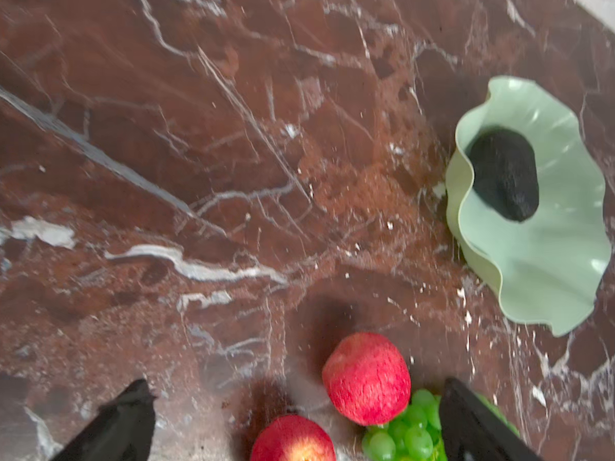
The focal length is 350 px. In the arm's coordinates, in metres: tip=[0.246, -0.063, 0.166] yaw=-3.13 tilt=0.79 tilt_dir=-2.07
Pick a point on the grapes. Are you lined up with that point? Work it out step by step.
Grapes: at (407, 450)
Spot straight below the gripper: (186, 329)
Gap right in the picture ≈ 0.149 m
Gap up in the picture ≈ -0.082 m
Picture right, in the arm's axes = (cos(yaw), sin(yaw)) = (cos(-3.13), sin(-3.13)) = (-1.000, -0.012)
Picture up, in the arm's axes = (-sin(yaw), cos(yaw)) = (0.012, -1.000)
Move = gap right × picture right + gap up × picture up = 0.149 × (-1.000, -0.012) + (-0.082) × (0.012, -1.000) = (-0.150, 0.080) m
New position = tip + move = (0.246, -0.063) + (-0.150, 0.080) = (0.096, 0.017) m
Distance to move = √((-0.150)² + 0.080²) = 0.170 m
Lined up (within 0.02 m)? 0.170 ≥ 0.02, so no
